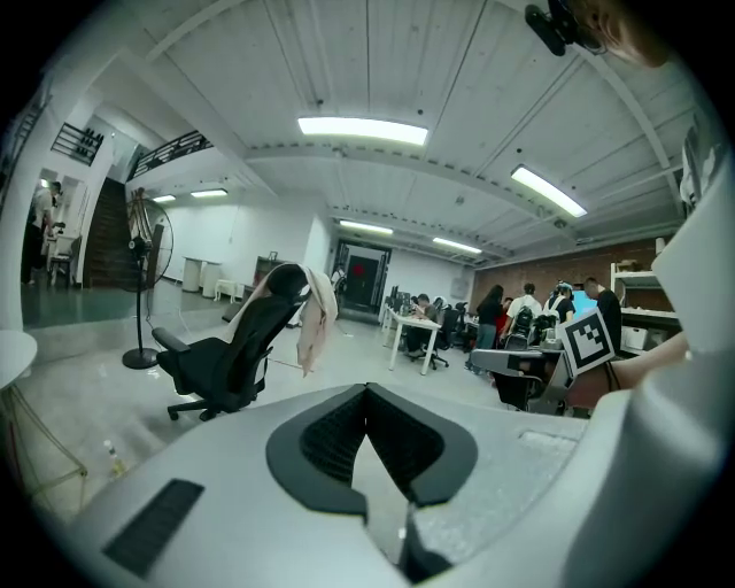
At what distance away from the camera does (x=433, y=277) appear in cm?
493.0

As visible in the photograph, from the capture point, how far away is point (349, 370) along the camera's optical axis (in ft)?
6.951

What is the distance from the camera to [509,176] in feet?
5.516

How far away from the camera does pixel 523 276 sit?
139.33 inches

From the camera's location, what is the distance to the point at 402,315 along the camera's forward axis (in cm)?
260.1

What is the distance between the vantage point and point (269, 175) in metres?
2.707

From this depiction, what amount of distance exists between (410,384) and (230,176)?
5.057 metres

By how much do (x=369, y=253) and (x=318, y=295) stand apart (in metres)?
4.622

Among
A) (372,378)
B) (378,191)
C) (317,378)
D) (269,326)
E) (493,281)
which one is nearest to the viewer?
(269,326)

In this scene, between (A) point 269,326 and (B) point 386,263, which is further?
(B) point 386,263

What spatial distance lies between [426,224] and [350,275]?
8.336 ft

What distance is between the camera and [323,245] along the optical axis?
4220mm

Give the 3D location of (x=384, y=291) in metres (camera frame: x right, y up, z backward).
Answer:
(0.491, 0.102, -4.927)

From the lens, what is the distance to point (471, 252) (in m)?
4.545

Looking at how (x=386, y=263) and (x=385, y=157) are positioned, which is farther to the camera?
(x=386, y=263)

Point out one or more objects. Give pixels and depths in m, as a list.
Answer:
- garment (312, 324): 0.748 m
- chair (229, 351): 0.586 m

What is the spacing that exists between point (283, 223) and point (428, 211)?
3051mm

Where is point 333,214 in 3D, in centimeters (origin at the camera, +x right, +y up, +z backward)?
(-81.8, 198.2, -399.9)
